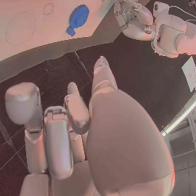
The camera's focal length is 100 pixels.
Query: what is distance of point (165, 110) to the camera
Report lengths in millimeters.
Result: Roughly 1017 millimeters.
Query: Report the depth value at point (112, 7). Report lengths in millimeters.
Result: Roughly 329 millimeters.
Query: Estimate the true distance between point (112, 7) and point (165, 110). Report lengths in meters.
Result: About 1.112 meters, straight-line.
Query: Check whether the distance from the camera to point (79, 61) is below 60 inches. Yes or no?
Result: Yes
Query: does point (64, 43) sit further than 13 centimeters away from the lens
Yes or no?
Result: Yes
